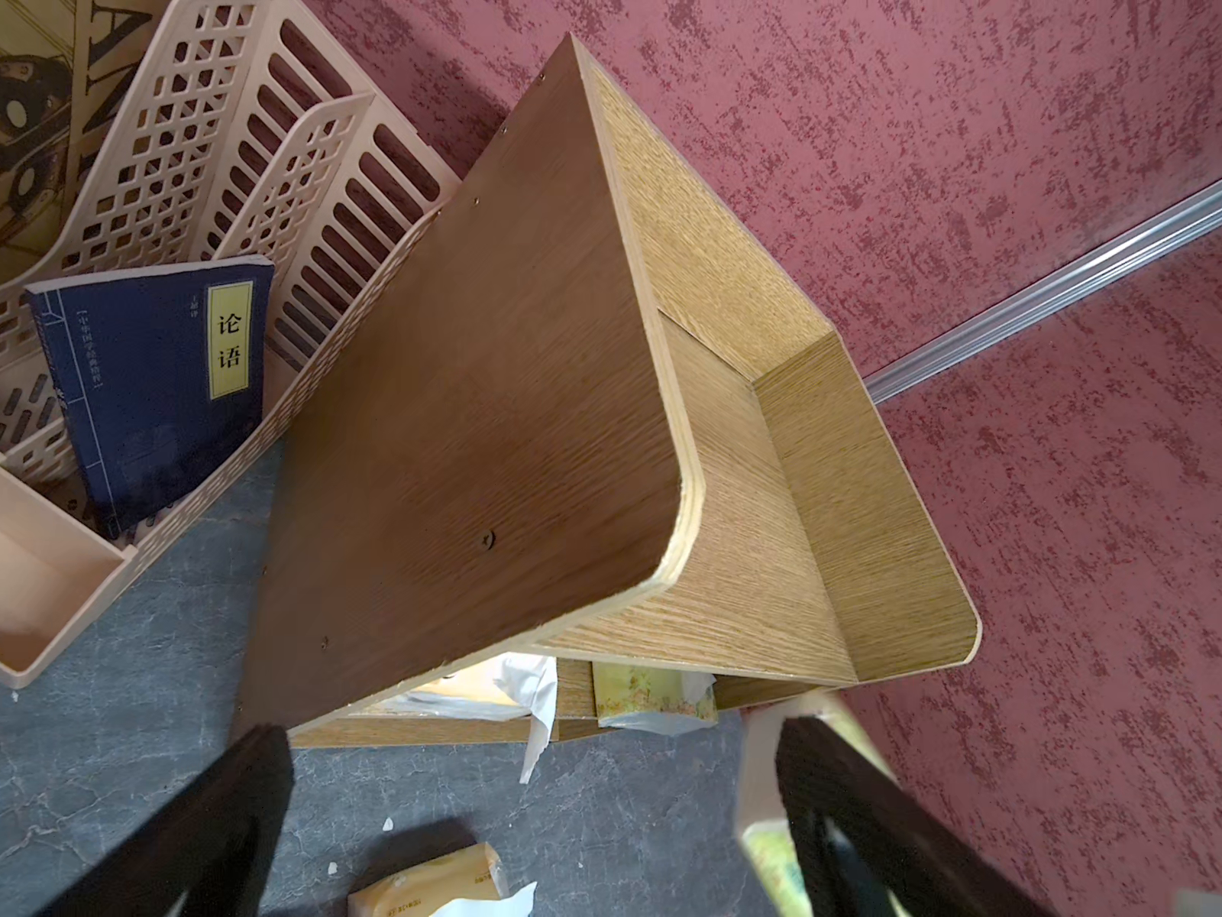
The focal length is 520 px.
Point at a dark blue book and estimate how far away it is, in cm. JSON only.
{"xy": [152, 335], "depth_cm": 32.3}
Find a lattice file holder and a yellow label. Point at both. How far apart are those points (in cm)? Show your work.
Lattice file holder: pixel (324, 170), depth ≈ 37.9 cm
Yellow label: pixel (228, 300), depth ≈ 35.1 cm
Gap across the image ≈ 11.2 cm
Depth gap = 37.9 - 35.1 = 2.8 cm
Total distance = √(gap across the image² + depth gap²) = √(11.2² + 2.8²) = 11.5 cm
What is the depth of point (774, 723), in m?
0.363
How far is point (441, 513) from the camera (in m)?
0.222
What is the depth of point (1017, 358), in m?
0.728
